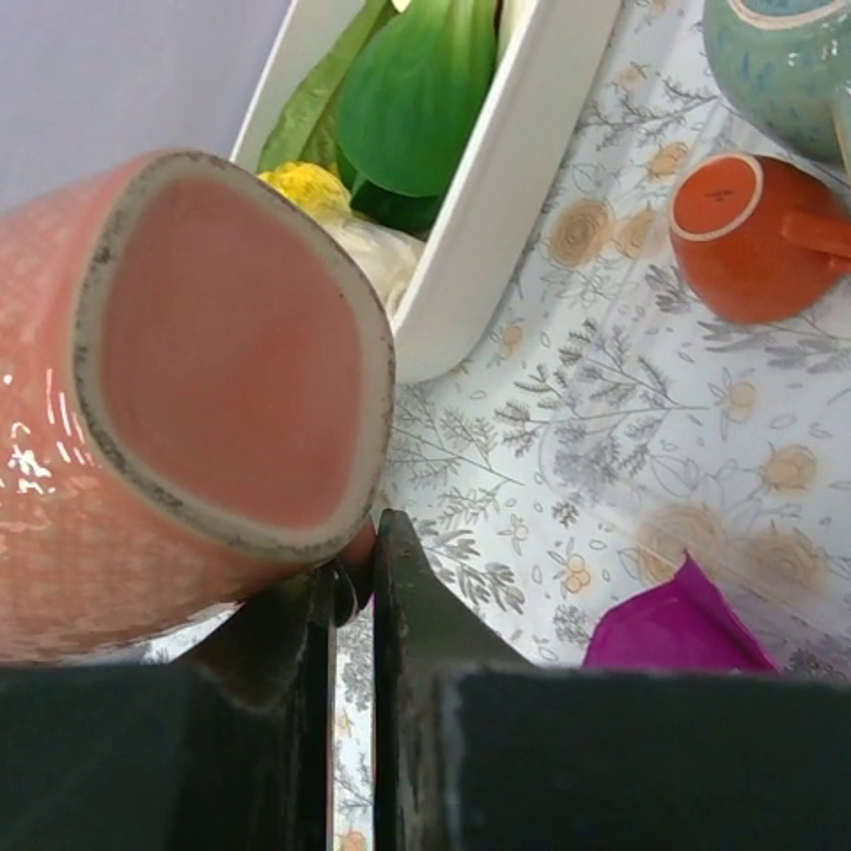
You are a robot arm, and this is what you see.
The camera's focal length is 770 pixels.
Is the orange mug at <768, 240> thinner than 4 centimetres in width? True or false? false
Horizontal centring check: should the orange mug at <768, 240> move left or right, with the camera held still? left
